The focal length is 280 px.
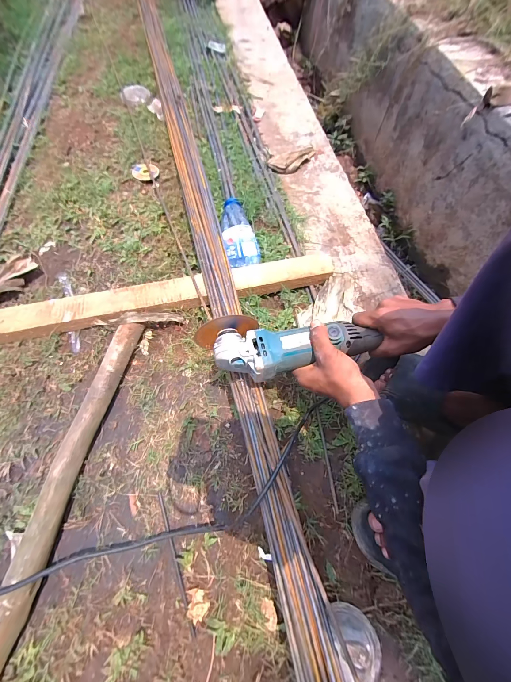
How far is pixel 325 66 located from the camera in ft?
5.230

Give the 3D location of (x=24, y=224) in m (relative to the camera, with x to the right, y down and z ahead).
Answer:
(-0.535, -0.271, 0.641)

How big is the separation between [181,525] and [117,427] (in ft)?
0.605

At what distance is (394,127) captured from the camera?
1283 mm

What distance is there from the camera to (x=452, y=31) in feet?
3.504

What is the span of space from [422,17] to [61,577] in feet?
6.666

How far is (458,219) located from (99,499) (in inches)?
53.73

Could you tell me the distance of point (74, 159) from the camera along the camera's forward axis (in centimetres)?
72.9

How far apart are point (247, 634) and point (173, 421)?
12.04 inches

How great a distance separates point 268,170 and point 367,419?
2.308 feet

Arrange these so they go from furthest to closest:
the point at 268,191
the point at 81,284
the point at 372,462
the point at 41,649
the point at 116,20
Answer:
the point at 116,20, the point at 268,191, the point at 81,284, the point at 41,649, the point at 372,462

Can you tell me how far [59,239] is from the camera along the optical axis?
614 millimetres

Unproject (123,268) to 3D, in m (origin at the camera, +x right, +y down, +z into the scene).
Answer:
(-0.283, -0.155, 0.592)

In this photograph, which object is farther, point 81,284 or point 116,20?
point 116,20

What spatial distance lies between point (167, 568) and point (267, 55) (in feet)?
4.953

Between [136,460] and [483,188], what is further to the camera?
[483,188]

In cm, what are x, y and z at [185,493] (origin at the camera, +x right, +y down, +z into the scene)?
(-11.0, 24.0, 43.4)

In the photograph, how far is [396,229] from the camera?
131.2cm

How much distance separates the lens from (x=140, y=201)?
0.674m

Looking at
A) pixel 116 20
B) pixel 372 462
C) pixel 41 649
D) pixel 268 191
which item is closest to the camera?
pixel 372 462

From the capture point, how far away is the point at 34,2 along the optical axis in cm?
103.0

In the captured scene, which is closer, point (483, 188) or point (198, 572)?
point (198, 572)

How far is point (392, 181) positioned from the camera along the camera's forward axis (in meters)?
1.334
